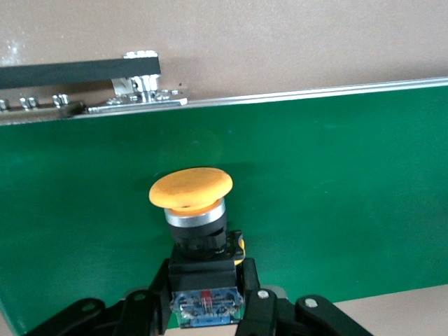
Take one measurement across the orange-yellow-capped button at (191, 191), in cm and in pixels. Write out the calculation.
True span ≈ 3.6 cm
Edge pixels: (149, 191), (229, 191)
Apparent span = 229 − 149 = 80 px
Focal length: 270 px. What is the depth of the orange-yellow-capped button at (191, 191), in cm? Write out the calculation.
Distance from the camera = focal length × true span / apparent span = 270 × 3.6 / 80 = 12.2 cm
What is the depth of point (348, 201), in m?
0.164
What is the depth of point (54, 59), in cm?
17.9
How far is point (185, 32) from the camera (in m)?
0.183
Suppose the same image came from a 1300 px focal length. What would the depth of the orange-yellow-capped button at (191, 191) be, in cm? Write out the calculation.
Distance from the camera = focal length × true span / apparent span = 1300 × 3.6 / 80 = 58.5 cm
